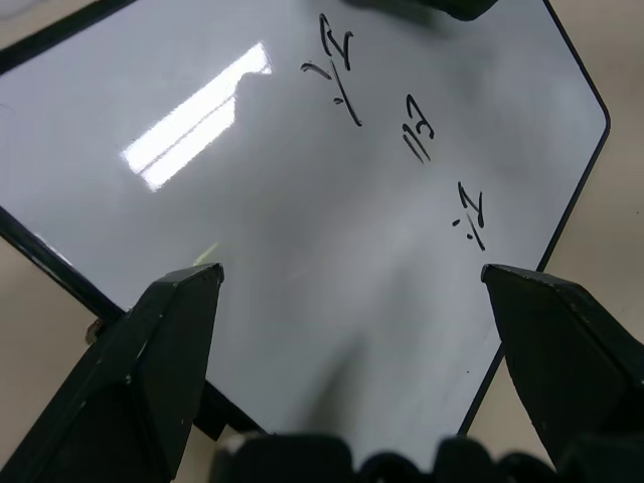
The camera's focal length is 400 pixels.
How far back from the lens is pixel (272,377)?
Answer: roughly 110 mm
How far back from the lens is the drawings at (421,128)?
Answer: roughly 156 mm
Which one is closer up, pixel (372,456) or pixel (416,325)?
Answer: pixel (372,456)
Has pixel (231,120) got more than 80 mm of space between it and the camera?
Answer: yes
